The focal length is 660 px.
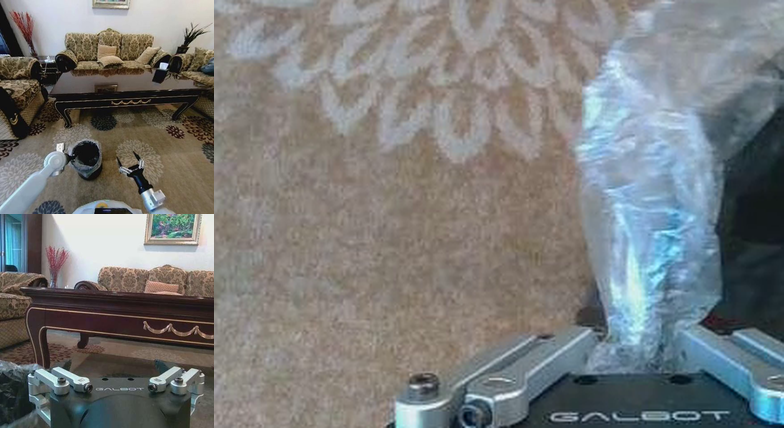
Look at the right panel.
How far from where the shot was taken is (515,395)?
0.142 meters

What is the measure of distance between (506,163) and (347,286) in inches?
5.30

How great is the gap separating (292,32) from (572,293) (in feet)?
0.952

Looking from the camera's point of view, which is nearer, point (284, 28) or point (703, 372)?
point (703, 372)

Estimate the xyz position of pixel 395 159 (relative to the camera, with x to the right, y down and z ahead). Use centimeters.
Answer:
(-7.2, -3.9, 47.4)

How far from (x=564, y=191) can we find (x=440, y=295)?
111 mm

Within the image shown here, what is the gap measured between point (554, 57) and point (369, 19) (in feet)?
0.483

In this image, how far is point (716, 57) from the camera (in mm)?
163

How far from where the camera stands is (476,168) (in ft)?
1.540

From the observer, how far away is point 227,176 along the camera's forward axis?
0.472m

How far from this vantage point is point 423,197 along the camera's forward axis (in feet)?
1.520

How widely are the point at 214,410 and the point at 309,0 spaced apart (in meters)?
0.301

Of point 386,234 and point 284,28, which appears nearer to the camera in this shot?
point 386,234

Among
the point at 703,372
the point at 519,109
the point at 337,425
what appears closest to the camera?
the point at 703,372

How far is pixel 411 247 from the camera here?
1.481 feet

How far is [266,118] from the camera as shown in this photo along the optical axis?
48.6cm

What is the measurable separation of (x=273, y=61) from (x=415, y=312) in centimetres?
22.0

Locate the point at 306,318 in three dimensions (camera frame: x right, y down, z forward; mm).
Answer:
(-120, 66, 437)

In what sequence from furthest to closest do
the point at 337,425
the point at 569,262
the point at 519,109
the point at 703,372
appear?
the point at 519,109
the point at 569,262
the point at 337,425
the point at 703,372

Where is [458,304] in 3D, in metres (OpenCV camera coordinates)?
(-0.025, 0.058, 0.438)

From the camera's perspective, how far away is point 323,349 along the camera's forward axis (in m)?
0.431

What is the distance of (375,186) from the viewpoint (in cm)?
46.7

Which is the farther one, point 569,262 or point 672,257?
point 569,262
